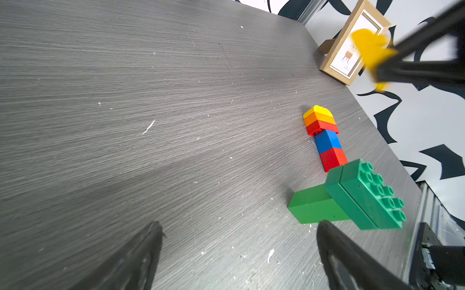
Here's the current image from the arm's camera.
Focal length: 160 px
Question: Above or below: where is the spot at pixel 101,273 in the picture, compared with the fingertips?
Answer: below

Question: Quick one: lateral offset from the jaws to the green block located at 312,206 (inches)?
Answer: 3.8 inches right

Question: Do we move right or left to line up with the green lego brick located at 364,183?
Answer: right

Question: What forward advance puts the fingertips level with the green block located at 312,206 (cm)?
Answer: ~8.7 centimeters

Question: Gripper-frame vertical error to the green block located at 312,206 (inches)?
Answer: 3.1 inches down

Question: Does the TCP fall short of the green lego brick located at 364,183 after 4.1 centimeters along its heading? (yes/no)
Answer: yes

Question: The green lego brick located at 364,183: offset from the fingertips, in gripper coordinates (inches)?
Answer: 4.9 inches right, 0.8 inches down and 2.4 inches forward

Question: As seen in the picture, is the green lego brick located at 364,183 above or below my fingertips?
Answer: above

